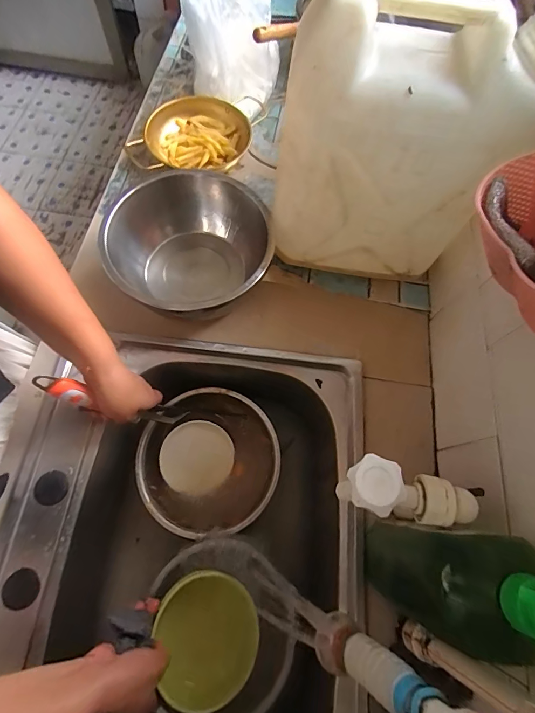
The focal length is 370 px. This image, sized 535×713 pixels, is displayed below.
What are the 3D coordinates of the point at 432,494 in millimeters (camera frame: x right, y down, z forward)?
(139, 115, 321)

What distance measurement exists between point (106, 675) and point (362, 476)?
319 millimetres

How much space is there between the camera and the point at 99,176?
5.196 ft

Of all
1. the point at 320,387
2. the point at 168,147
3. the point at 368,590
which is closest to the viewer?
the point at 368,590

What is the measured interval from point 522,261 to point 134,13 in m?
2.193

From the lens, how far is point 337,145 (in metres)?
0.356

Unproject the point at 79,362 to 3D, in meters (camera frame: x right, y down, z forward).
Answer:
(-0.200, 0.004, 0.391)

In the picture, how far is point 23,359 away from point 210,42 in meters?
0.618

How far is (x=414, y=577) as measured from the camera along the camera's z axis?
0.376 meters

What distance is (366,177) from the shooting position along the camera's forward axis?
0.378m

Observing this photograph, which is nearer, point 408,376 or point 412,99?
point 412,99

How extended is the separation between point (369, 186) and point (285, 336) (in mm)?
245

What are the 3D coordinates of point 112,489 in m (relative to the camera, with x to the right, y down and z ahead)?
(-0.231, 0.195, 0.565)

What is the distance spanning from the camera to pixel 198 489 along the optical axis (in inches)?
23.49

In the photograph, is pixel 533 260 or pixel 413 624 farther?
pixel 413 624

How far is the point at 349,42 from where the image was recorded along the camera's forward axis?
304 mm

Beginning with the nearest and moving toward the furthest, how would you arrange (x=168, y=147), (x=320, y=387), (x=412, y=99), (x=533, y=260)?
(x=533, y=260)
(x=412, y=99)
(x=320, y=387)
(x=168, y=147)

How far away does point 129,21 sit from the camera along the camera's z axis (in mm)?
1618

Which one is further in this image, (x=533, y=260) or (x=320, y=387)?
(x=320, y=387)

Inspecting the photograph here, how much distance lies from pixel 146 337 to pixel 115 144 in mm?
1611

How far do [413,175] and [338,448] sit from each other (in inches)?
13.87

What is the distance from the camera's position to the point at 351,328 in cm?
56.7

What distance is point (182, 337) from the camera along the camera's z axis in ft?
1.769
